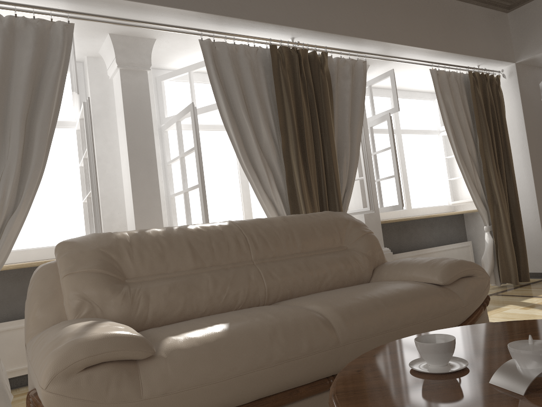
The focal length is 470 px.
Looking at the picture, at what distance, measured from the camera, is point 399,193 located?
435 cm

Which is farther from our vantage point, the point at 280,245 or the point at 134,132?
the point at 134,132

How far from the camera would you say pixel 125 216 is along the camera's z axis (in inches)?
141

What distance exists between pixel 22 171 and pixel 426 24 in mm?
3603

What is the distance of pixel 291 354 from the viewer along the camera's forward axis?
68.1 inches

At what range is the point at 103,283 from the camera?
6.42 ft

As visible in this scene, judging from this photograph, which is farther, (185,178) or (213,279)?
(185,178)

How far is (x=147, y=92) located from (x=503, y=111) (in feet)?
12.1

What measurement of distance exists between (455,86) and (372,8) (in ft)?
4.39

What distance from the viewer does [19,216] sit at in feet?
8.43

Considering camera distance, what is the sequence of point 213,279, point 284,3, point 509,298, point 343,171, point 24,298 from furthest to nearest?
point 509,298 > point 343,171 > point 284,3 > point 24,298 > point 213,279

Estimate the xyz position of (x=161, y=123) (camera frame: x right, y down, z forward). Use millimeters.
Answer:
(-913, -670, 3922)

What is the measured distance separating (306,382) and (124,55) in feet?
8.50

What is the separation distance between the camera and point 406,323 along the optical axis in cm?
205

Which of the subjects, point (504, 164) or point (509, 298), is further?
point (504, 164)

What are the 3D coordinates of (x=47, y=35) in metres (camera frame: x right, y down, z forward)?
(-1.32, -0.99, 2.77)

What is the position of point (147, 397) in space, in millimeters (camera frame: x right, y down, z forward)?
(-380, 595, 1443)

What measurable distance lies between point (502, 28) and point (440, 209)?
6.79 ft

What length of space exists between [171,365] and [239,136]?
2078 millimetres

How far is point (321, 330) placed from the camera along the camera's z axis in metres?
1.83

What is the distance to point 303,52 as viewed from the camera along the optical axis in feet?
12.0

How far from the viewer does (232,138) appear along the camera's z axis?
334 cm

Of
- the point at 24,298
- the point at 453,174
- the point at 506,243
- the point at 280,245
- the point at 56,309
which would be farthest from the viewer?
the point at 453,174
